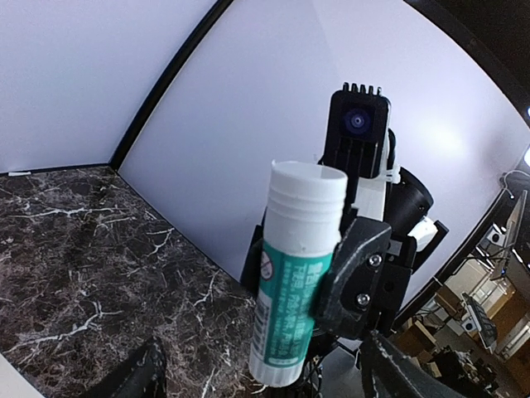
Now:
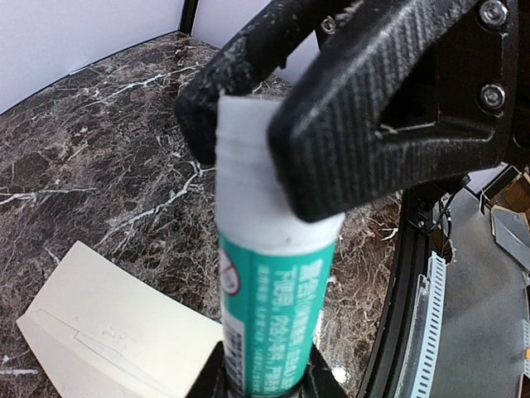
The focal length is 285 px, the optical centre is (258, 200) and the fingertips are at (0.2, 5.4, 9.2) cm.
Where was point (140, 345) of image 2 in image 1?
out of view
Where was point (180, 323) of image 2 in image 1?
out of view
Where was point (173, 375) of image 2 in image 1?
out of view
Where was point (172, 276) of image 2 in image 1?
[67, 396]
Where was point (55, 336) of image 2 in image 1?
out of view
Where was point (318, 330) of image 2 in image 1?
out of view
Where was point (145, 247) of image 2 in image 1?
[47, 366]
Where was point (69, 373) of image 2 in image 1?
out of view
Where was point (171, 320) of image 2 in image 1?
out of view
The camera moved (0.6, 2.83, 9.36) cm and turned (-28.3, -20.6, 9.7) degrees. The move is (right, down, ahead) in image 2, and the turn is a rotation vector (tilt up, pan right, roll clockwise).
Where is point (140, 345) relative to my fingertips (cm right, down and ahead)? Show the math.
Match in image 1: out of view, so can't triangulate
Depth by eye ≈ 24.8 cm
Right of the camera ≈ -12.0 cm
Down from the camera ≈ 14.8 cm
From the fingertips = (right, down, depth) - fingertips = (-12.0, 14.8, 24.8) - (0.2, 5.4, 9.2) = (-12.2, 9.4, 15.6) cm
Would closing now pinch that exact spot? no
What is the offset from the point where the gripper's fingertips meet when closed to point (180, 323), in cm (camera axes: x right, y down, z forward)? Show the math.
Match in image 1: out of view, so can't triangulate
Depth by eye ≈ 27.6 cm
Right of the camera ≈ -8.2 cm
Down from the camera ≈ 13.1 cm
From the fingertips = (right, down, depth) - fingertips = (-8.2, 13.1, 27.6) - (0.2, 5.4, 9.2) = (-8.4, 7.7, 18.4) cm
Would closing now pinch that exact spot? no
